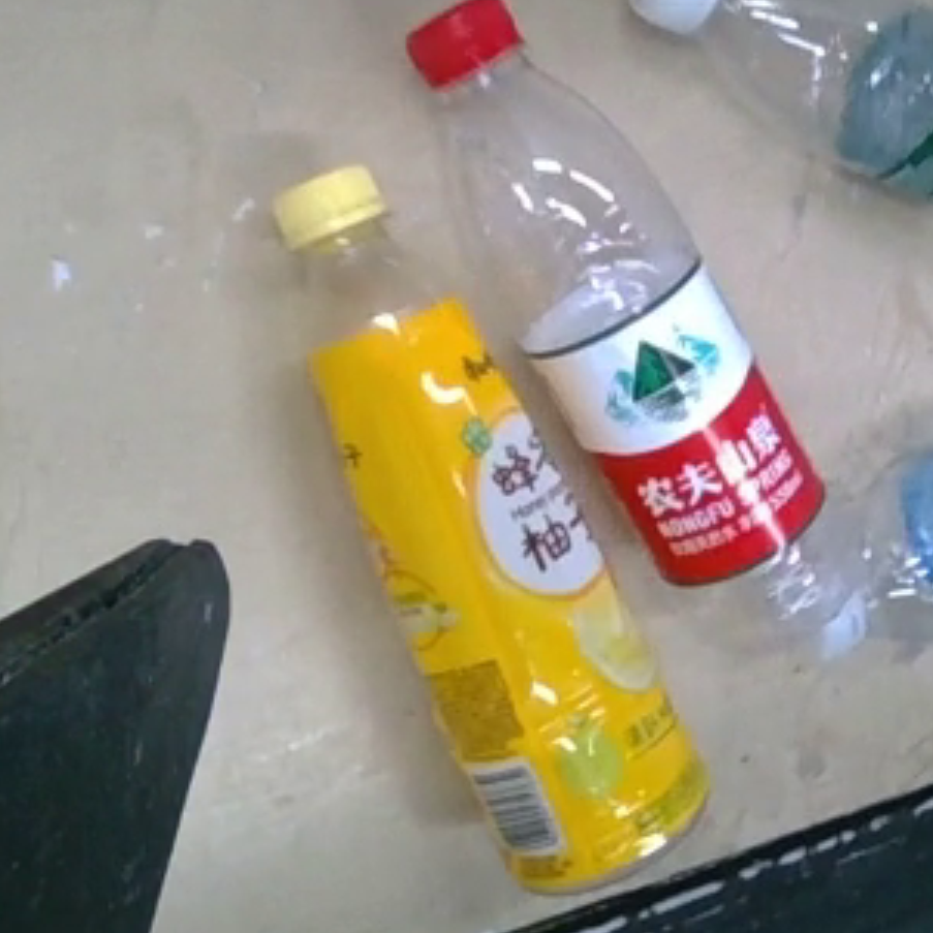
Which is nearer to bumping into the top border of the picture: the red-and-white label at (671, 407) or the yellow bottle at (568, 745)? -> the red-and-white label
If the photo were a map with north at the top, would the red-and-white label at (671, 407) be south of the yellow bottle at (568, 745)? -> no
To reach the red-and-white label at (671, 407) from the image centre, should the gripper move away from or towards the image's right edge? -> towards
